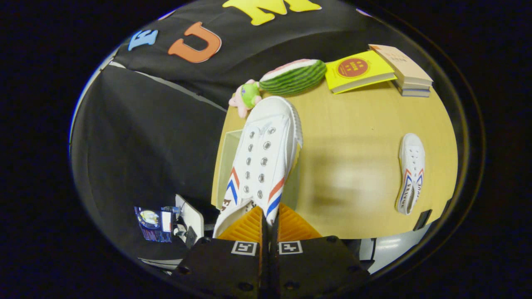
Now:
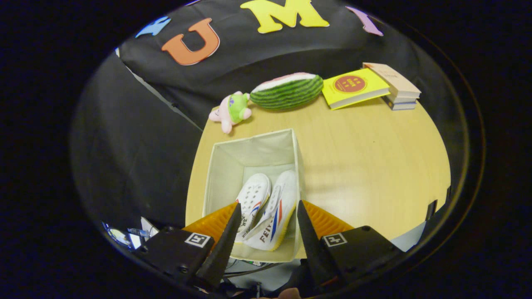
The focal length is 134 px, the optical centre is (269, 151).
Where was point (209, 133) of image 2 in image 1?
[230, 117]
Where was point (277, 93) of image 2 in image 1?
[278, 82]
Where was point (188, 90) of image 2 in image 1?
[207, 81]
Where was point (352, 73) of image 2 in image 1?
[356, 56]
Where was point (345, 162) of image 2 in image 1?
[336, 147]
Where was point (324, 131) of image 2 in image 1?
[324, 116]
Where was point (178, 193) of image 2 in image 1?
[209, 168]
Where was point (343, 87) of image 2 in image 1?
[345, 71]
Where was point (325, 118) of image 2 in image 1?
[327, 102]
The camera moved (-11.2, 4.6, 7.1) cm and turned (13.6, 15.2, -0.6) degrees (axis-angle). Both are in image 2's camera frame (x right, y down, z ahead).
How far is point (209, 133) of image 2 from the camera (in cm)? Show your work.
Same point in image 1: (230, 117)
Lens distortion: too large to triangulate
Depth by eye ≈ 64.5 cm
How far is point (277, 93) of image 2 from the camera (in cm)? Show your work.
Same point in image 1: (278, 82)
Lens distortion: too large to triangulate
Depth by eye ≈ 44.0 cm
